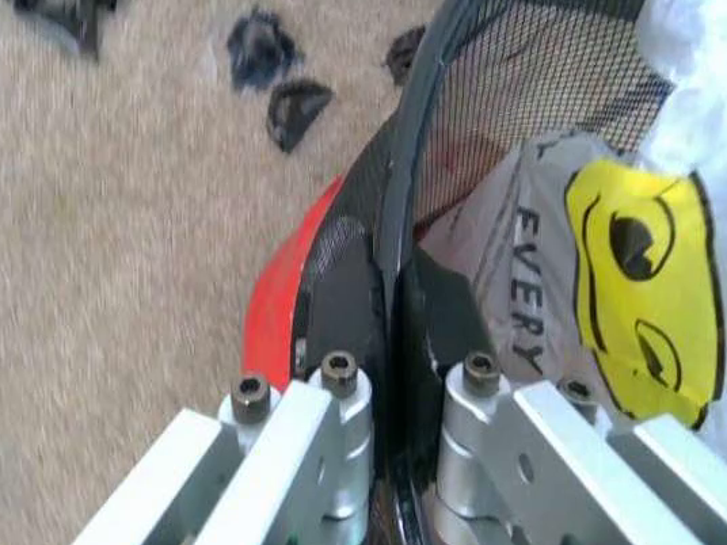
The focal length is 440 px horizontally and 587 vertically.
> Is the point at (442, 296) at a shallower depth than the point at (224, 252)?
yes
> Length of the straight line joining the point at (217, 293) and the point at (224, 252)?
2.7 cm
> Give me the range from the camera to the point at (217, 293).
The depth is 36.2 cm.
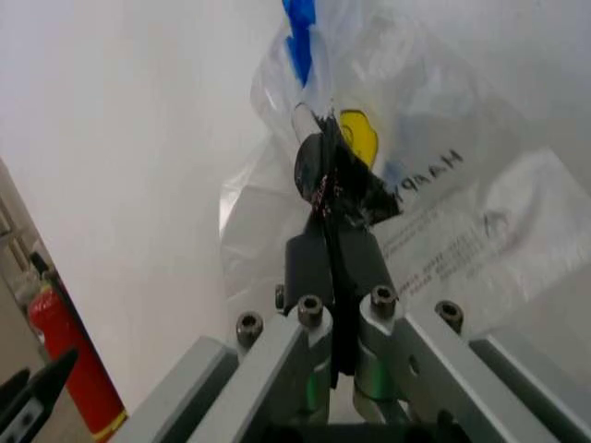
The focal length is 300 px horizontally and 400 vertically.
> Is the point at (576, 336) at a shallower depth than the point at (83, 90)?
yes
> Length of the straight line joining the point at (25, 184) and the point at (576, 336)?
109.1 cm
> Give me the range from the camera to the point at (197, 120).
The depth is 51.7 cm.
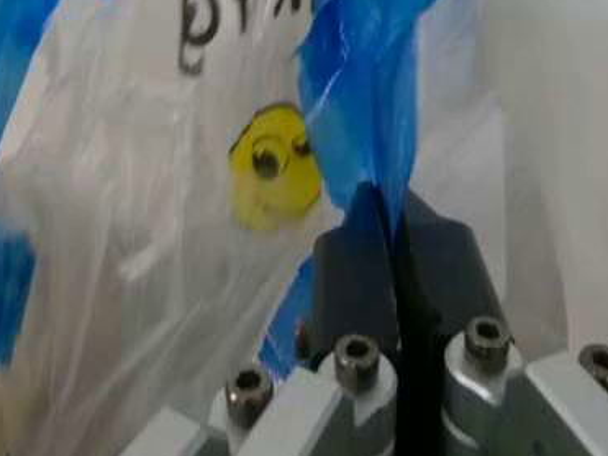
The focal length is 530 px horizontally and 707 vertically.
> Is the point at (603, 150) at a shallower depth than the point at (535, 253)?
yes
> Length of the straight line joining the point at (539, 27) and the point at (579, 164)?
10.8 cm
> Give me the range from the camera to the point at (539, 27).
The depth is 43.8 cm.
